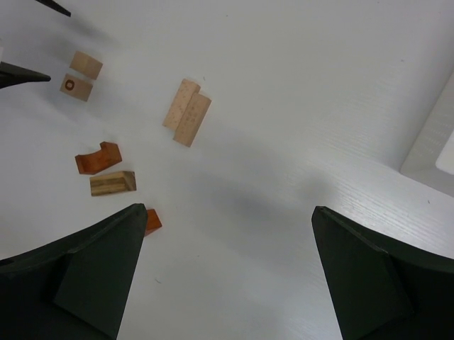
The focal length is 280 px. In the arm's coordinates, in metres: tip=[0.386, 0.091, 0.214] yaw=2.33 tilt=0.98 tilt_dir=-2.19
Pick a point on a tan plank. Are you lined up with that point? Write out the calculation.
Tan plank: at (188, 88)
Where the gripper would land if lowered straight down: (275, 206)
Offset right in the image ≈ -0.117 m
Offset up in the image ≈ 0.167 m
Image right, in the arm's axes = (cos(yaw), sin(yaw)) = (cos(2.33), sin(2.33)) = (-0.688, 0.725)
Image up, in the arm's axes = (-sin(yaw), cos(yaw)) = (-0.725, -0.688)
Move = offset right × image right + offset up × image up = -0.117 × (-0.688, 0.725) + 0.167 × (-0.725, -0.688) = (-0.041, -0.200) m
Goal = tip + move = (0.386, 0.091) + (-0.041, -0.200) = (0.345, -0.109) m
Distance to move = √((-0.041)² + (-0.200)²) = 0.204 m
Lined up (within 0.02 m)? 0.204 ≥ 0.02, so no
